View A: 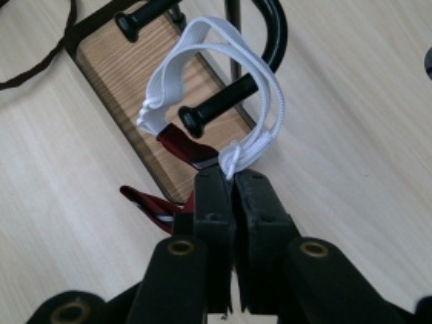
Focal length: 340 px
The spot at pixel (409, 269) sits 29.6 cm from the camera.
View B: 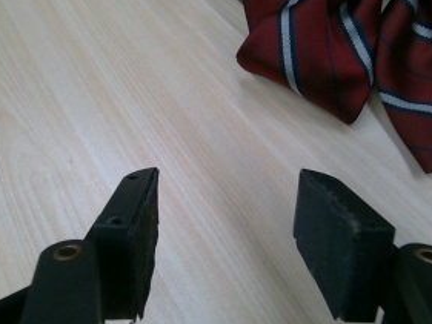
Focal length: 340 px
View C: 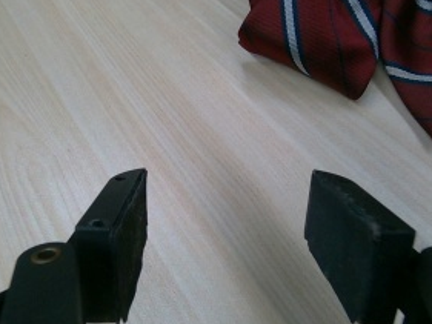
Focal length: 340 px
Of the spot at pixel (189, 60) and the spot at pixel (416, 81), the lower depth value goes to the spot at pixel (416, 81).
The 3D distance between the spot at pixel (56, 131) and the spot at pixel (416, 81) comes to 18.5 cm.
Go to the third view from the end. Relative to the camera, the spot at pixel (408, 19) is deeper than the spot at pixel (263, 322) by 4.4 cm.
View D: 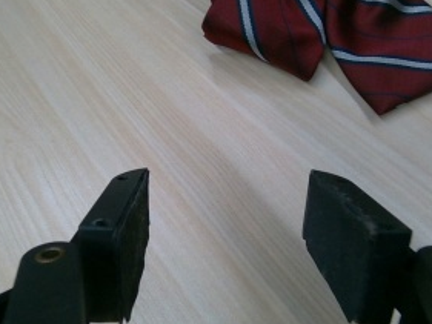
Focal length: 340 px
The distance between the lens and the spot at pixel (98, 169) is 18.5 cm.
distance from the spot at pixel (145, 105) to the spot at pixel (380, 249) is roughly 15.5 cm
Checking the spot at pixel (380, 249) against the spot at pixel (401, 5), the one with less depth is the spot at pixel (380, 249).
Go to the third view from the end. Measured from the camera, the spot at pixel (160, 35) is 20.1 cm away.
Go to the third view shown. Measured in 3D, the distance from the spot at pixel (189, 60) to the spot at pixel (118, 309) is 14.8 cm.
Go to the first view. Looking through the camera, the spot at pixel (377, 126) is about 31.7 cm away.
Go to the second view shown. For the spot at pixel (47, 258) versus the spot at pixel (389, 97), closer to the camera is the spot at pixel (47, 258).
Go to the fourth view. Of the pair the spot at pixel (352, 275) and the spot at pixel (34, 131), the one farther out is the spot at pixel (34, 131).
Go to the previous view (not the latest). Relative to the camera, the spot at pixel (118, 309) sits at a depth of 7.0 cm.
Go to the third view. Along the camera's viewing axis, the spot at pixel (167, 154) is 17.2 cm out.
